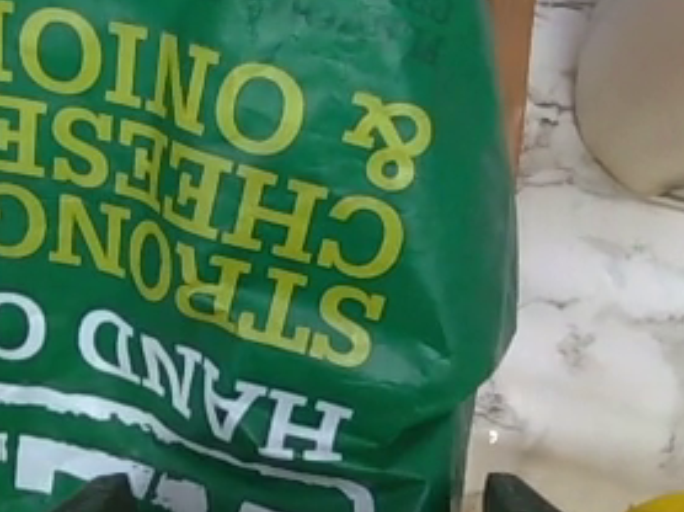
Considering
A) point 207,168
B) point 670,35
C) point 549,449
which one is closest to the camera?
point 207,168

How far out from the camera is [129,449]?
154 millimetres

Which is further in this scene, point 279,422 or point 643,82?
point 643,82

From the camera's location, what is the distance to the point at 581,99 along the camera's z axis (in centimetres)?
38.3

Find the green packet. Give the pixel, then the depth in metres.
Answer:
(43, 139), 0.138 metres

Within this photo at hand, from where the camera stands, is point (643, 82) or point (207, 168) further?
point (643, 82)

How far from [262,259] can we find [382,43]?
0.106ft

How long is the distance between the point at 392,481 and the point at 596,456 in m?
0.263

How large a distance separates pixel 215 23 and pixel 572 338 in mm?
281

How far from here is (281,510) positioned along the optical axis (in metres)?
0.141

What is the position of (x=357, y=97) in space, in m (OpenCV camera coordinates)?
(0.002, -0.020, 0.128)

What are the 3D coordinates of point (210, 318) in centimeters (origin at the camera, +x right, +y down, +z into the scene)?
(-1.8, 0.9, 13.5)

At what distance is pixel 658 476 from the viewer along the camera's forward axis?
38.0 centimetres

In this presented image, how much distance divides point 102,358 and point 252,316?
1.23 inches

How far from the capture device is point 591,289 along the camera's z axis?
0.384m

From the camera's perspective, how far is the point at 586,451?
0.377 m

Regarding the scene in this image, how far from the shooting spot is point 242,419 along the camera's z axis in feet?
0.448

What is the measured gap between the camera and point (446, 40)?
5.18 inches
